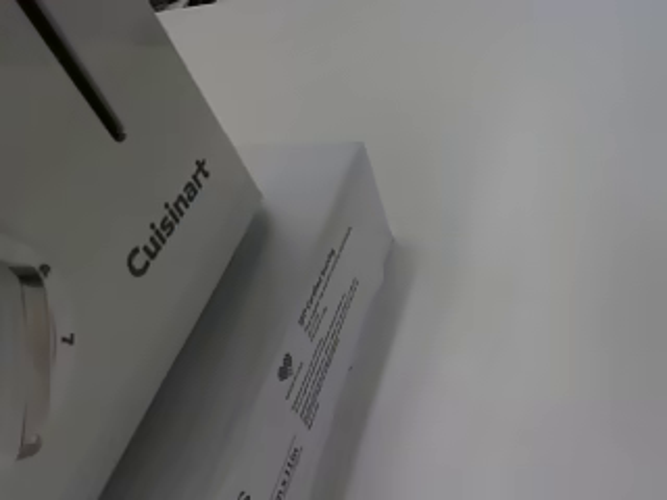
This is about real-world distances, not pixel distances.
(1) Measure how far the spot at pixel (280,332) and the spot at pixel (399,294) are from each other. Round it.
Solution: They're about 9 cm apart.
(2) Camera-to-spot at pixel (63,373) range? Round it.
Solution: 14 cm or so.
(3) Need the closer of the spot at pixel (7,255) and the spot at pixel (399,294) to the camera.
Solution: The spot at pixel (7,255), by the look of it.
